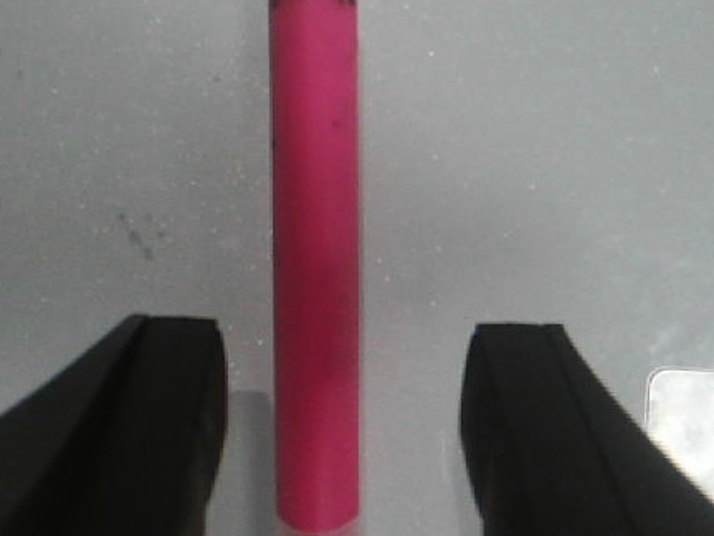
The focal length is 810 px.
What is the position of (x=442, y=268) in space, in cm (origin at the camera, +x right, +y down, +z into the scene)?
(1.6, 0.0, 15.7)

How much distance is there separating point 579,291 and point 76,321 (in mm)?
97

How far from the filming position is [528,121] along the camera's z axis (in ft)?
0.500

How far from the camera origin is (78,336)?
0.524 ft

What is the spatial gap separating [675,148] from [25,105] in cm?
12.4

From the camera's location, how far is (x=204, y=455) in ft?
0.323

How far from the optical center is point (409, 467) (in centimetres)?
16.2

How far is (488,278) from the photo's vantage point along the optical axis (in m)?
0.157

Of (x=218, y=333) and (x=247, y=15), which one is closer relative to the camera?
(x=218, y=333)

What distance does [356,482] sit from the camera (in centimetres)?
14.8

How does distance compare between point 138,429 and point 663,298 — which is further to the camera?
point 663,298

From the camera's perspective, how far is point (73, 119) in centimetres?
15.4

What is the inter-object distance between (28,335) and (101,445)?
8.1cm

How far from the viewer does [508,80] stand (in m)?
0.151

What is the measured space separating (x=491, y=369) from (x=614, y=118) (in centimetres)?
7.1

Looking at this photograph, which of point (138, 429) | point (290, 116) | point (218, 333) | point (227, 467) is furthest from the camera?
point (227, 467)

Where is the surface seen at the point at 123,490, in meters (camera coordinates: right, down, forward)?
(-0.023, 0.022, 0.082)

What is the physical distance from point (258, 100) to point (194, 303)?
41 millimetres

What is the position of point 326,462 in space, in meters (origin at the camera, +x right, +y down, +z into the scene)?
(-0.005, 0.033, 0.145)

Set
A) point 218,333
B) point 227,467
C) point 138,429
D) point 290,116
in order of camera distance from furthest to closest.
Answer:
point 227,467, point 290,116, point 218,333, point 138,429

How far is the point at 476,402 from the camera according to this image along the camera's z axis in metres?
0.108
